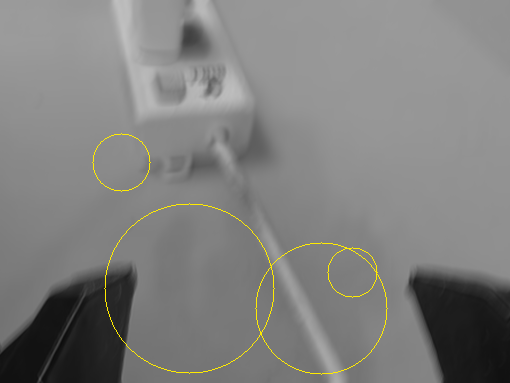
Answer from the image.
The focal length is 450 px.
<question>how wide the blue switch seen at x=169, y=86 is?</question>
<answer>Approximately 0.6 inches.</answer>
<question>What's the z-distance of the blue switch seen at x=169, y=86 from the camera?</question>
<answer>Close to 8.7 inches.</answer>
